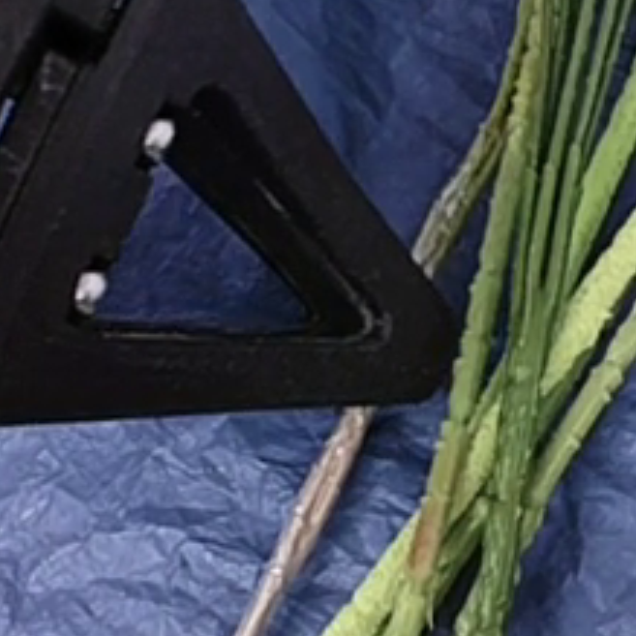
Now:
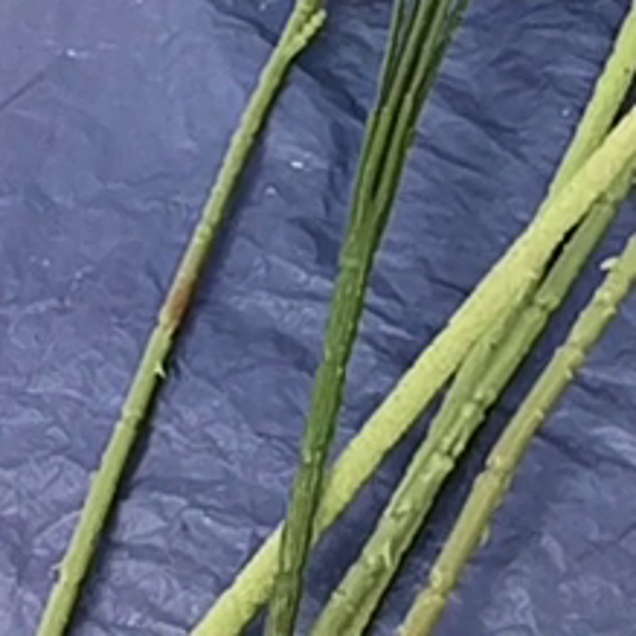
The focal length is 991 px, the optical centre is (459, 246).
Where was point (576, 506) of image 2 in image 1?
[614, 538]
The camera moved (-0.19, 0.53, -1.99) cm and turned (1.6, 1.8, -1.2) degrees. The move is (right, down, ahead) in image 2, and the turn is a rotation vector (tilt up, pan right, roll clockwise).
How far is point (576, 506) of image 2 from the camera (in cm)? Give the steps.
In image 1: (614, 538)
Lens distortion: too large to triangulate
Depth by eye ≈ 17.4 cm
